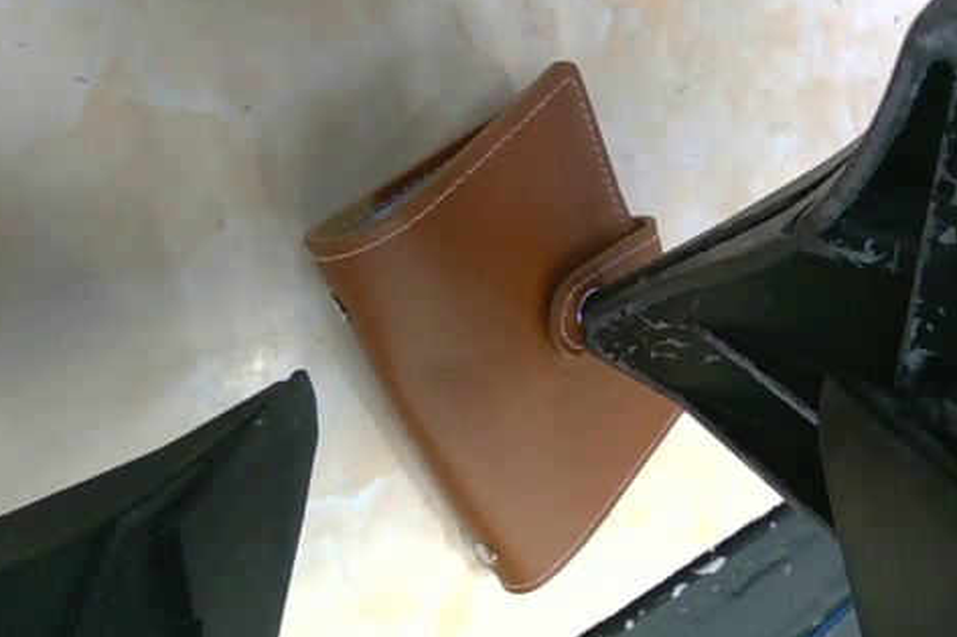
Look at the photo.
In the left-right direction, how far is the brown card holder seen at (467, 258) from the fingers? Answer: From here, 2.2 cm to the left.
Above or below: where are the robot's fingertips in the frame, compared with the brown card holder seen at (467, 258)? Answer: The robot's fingertips appear below the brown card holder seen at (467, 258) in the frame.
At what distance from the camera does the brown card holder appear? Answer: Looks like 18.8 cm.
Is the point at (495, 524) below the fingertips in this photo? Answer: Yes.
